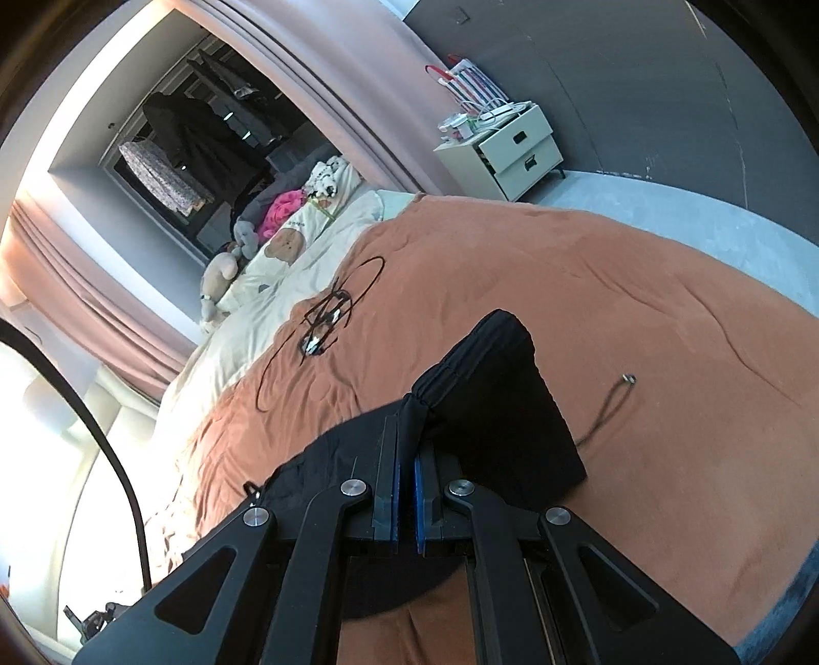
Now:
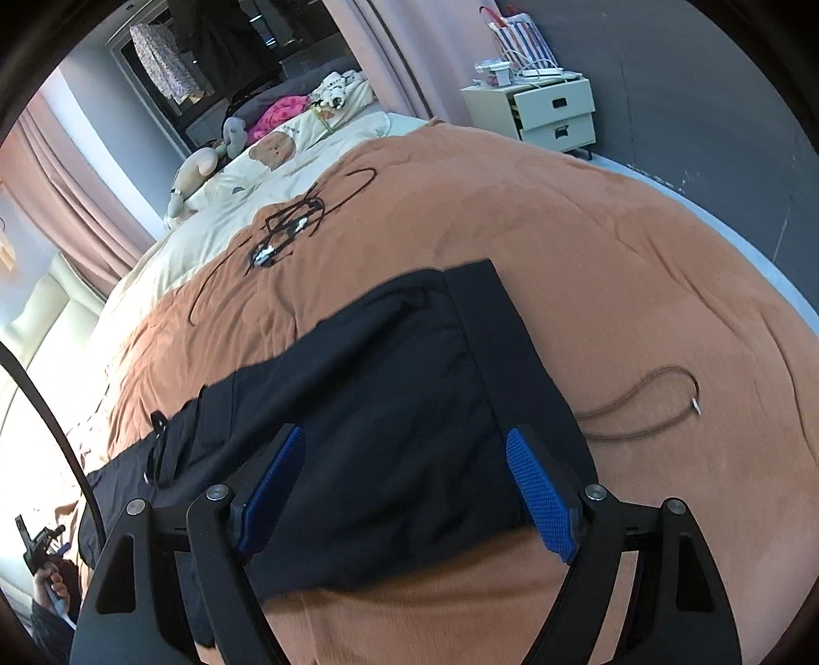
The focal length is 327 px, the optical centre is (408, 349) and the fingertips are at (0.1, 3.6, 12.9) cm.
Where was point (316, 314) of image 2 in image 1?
[368, 382]
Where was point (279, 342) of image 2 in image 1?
[345, 408]
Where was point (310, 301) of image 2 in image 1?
[361, 373]
